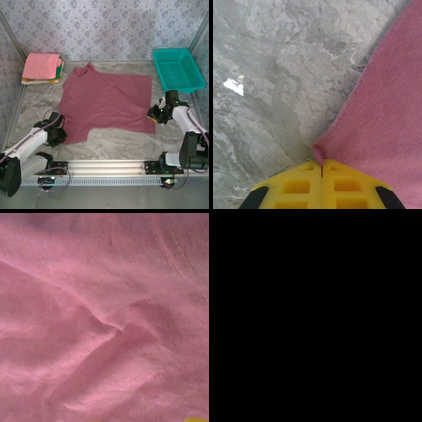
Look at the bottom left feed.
In this image, pixel x=52, y=270 is behind pixel x=144, y=256 by roughly three centimetres.
When pixel x=61, y=297 and pixel x=140, y=338 are compared by camera distance, the farther is pixel x=61, y=297.
In this image, the depth of pixel x=204, y=238 is roughly twelve centimetres.
The estimated depth of the shirt at pixel x=92, y=315 from the camera is seventeen centimetres.
The range from the camera to pixel x=6, y=362 is twenty-three centimetres.
Pixel x=122, y=274 is at a depth of fourteen centimetres.
